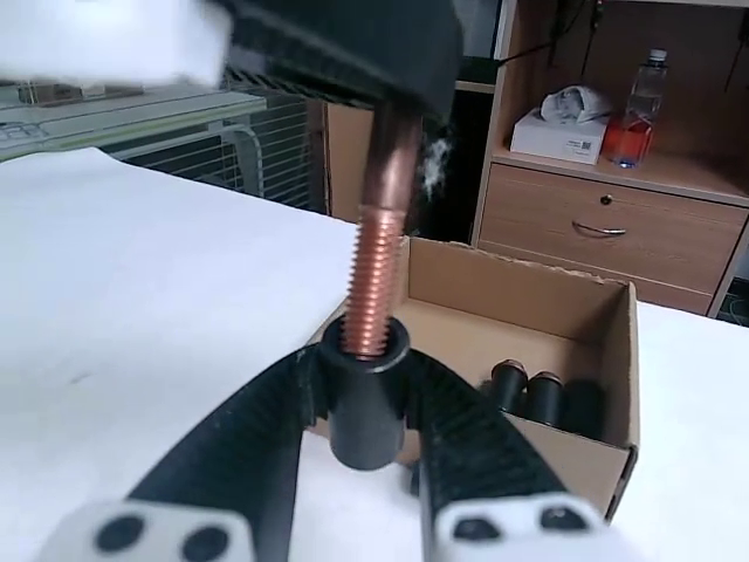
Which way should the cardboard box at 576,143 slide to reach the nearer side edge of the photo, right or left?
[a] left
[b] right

[b]

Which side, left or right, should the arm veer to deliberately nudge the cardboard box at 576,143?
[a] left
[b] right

[b]

